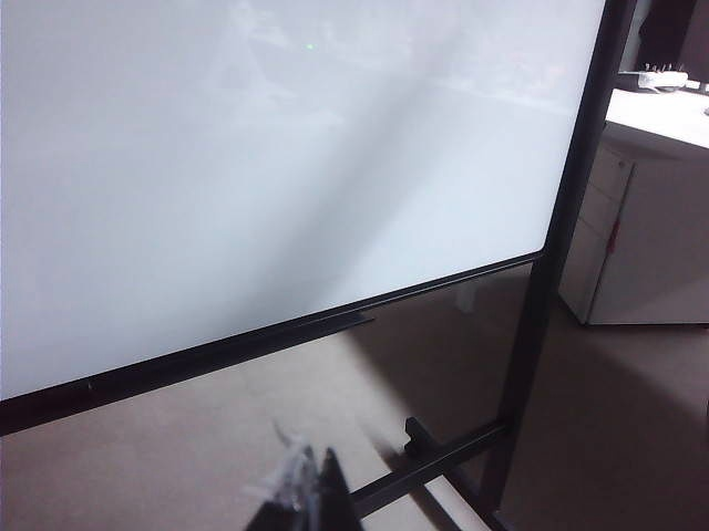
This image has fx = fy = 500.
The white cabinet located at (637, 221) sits 5.1 ft from the camera.
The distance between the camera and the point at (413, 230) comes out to 1.9 ft.
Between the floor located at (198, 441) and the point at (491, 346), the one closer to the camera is the floor located at (198, 441).
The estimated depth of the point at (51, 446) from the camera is 4.1 ft.
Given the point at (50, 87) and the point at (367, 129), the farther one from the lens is the point at (367, 129).
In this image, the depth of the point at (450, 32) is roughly 1.6 ft.
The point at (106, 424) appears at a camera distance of 4.3 ft.
